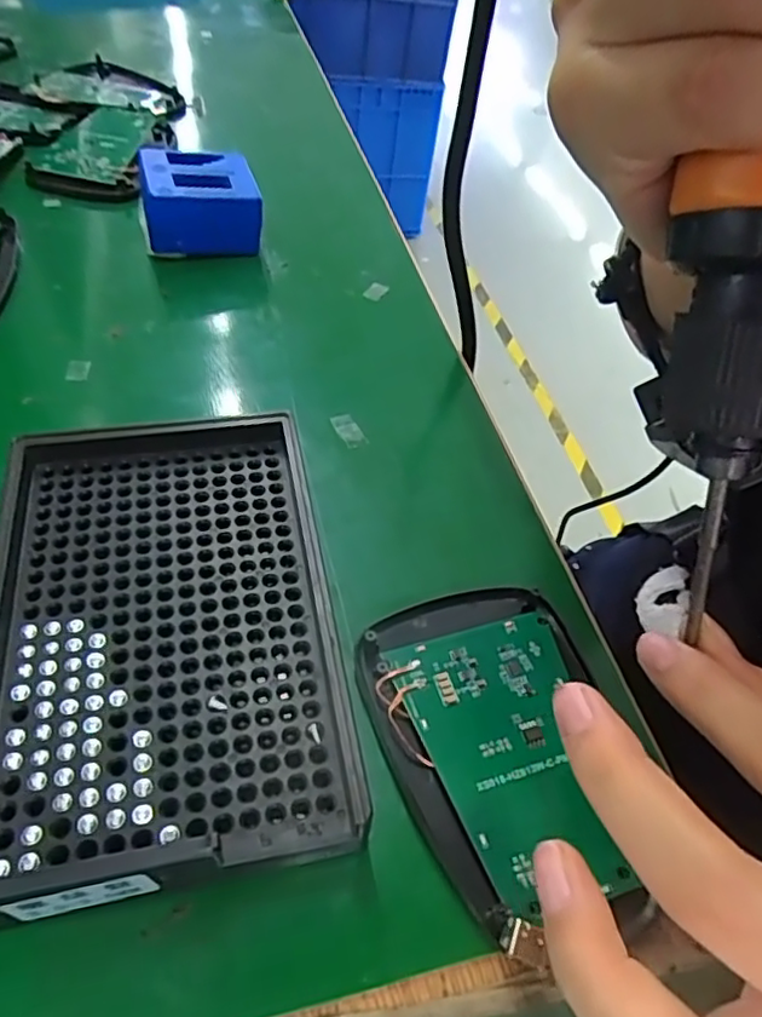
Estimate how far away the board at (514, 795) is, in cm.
18.8
